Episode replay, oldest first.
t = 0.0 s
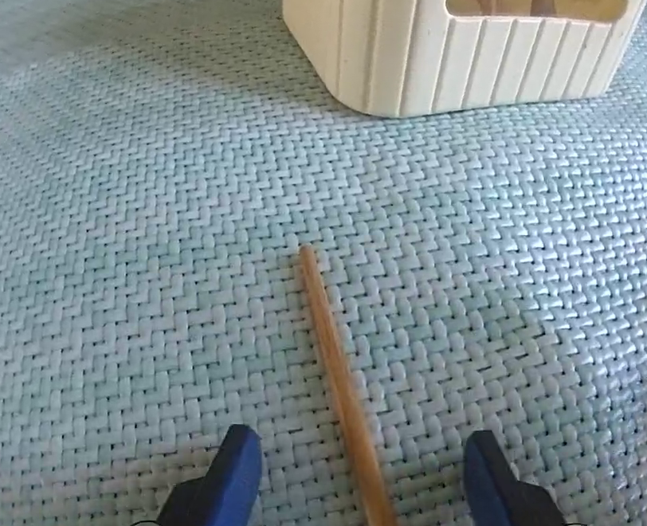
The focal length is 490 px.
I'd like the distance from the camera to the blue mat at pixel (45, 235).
Somewhere near 16.7 centimetres.
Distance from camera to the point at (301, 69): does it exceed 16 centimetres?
Yes
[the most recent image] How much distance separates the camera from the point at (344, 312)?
Roughly 14.7 centimetres from the viewpoint.
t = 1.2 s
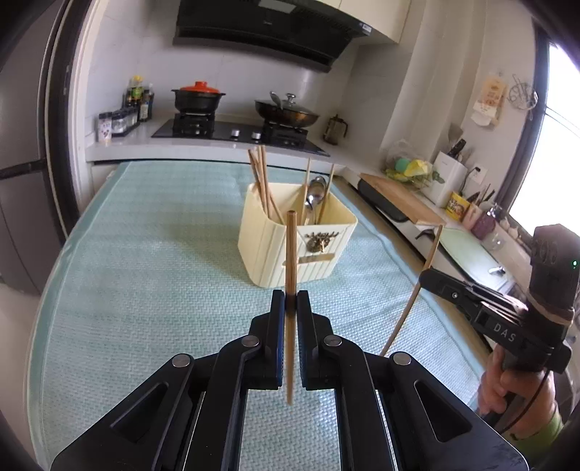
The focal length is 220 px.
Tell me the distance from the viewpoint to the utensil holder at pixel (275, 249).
30.5 centimetres, roughly.
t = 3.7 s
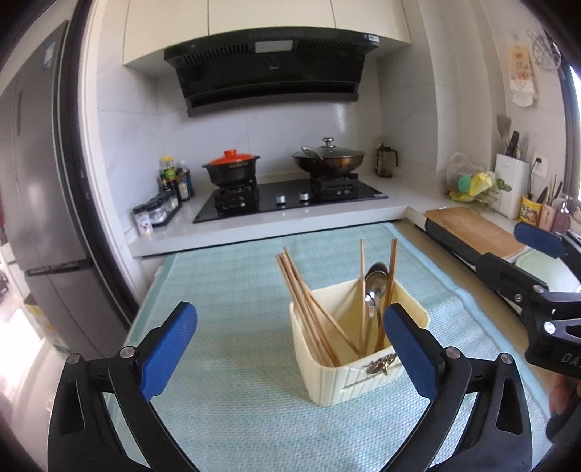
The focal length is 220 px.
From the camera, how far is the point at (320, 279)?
It's roughly 52.6 centimetres from the lens.
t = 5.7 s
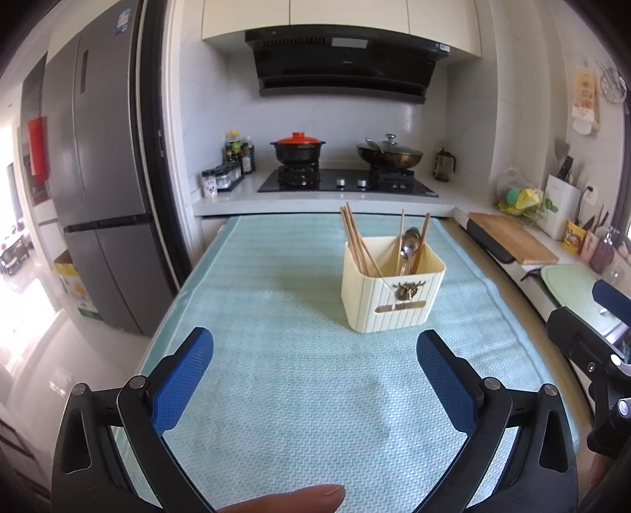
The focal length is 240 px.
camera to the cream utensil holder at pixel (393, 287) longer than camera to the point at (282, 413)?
Yes
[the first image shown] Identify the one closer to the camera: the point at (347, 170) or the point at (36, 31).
Looks like the point at (347, 170).
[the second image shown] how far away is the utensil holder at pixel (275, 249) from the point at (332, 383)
Best guess: 24.8 centimetres.
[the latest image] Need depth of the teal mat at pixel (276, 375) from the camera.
I'd estimate 34.9 centimetres.
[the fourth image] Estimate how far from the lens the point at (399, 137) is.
Depth: 121.7 centimetres.
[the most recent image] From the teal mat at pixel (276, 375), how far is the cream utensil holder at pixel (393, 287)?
That's roughly 22.8 centimetres.
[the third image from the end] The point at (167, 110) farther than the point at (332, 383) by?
Just about 89.3 centimetres.
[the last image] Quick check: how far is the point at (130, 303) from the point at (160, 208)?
Somewhere around 69.5 centimetres.
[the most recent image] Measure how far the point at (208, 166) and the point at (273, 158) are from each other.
Somewhere around 44.1 centimetres.
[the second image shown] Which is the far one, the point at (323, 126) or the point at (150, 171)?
The point at (323, 126), it's more distant.
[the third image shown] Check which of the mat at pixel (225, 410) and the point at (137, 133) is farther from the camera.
The point at (137, 133).
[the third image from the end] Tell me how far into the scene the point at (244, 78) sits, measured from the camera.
Its depth is about 99.2 centimetres.
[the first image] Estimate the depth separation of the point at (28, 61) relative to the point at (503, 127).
Depth difference is 5.0 centimetres.
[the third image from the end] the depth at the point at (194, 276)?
The camera is 33.5 centimetres from the point at (194, 276).
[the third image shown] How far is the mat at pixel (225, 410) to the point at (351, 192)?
That's roughly 87.0 centimetres.
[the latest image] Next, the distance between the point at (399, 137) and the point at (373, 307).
About 121.5 centimetres.
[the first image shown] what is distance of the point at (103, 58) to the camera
The camera is 24.1 centimetres from the point at (103, 58).
